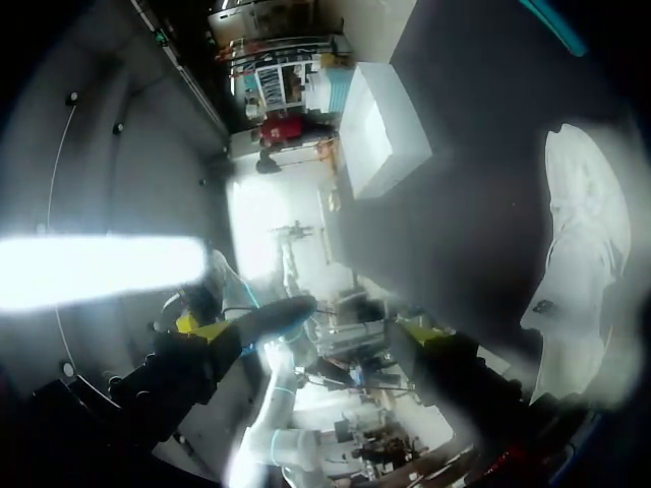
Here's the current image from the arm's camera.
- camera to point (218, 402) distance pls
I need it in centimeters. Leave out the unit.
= 263.0
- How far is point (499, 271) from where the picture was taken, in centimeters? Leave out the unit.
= 25.7
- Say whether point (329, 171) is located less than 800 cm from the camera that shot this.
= yes
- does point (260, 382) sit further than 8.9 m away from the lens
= no
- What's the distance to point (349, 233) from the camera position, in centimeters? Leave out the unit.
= 146.9
